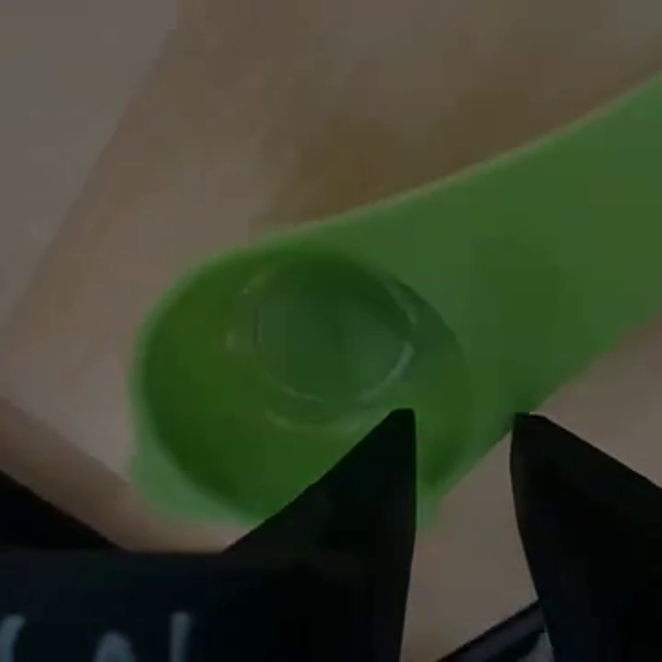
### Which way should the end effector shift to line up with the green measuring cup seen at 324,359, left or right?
left

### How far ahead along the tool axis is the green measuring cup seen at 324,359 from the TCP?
1.0 inches

